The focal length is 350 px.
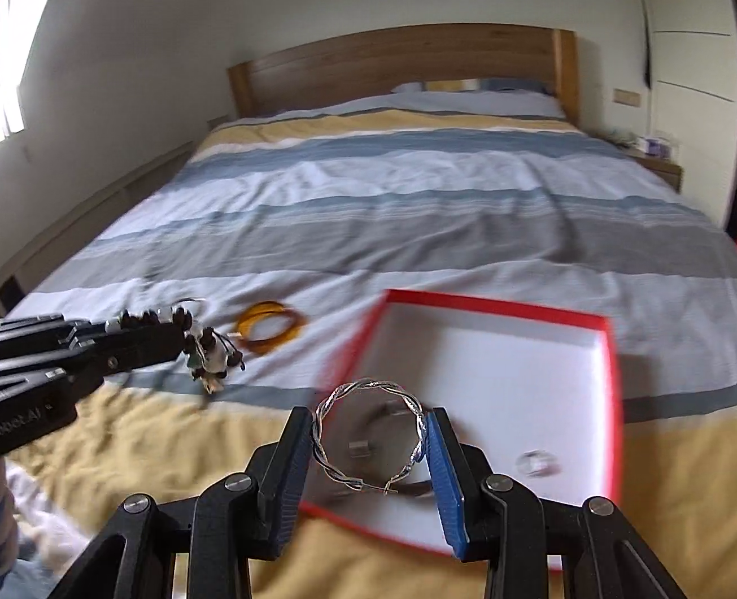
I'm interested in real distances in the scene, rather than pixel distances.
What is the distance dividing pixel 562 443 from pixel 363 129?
4.195 ft

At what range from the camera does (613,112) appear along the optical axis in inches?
52.66

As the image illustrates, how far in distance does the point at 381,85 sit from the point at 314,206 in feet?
4.239

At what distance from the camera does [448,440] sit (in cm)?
9.5

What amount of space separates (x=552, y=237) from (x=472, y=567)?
1.293 feet

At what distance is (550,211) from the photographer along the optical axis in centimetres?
47.3

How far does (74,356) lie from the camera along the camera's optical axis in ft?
0.302

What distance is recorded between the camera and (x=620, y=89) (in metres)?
1.241

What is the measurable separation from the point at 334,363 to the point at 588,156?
34.34 inches

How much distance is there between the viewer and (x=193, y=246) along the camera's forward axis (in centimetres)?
59.0

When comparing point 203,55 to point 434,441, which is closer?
point 434,441

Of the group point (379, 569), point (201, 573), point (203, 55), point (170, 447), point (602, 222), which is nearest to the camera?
point (201, 573)

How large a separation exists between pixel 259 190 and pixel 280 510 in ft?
2.711

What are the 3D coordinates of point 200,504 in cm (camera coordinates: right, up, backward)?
(-3.8, -4.6, -6.2)

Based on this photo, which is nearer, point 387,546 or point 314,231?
point 387,546

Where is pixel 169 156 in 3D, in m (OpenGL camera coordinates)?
(-1.226, 0.915, -1.785)

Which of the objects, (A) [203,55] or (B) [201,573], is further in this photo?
(A) [203,55]

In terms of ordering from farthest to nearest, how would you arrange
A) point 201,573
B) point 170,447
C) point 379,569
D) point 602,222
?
point 602,222 → point 170,447 → point 379,569 → point 201,573

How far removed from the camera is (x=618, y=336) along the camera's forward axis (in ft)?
0.882

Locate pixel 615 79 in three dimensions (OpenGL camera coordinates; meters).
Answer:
(1.299, 1.207, -1.221)

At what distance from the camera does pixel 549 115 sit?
3.797 ft

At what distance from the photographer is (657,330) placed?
26.1 centimetres
